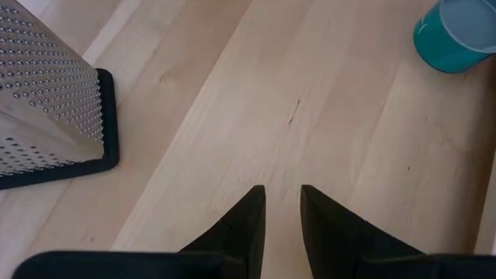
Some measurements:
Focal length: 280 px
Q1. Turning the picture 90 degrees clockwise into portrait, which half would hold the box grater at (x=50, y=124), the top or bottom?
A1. Top.

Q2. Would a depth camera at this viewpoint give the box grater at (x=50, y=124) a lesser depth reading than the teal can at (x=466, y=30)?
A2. Yes.

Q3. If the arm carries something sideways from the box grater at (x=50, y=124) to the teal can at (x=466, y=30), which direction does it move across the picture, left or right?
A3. Right.

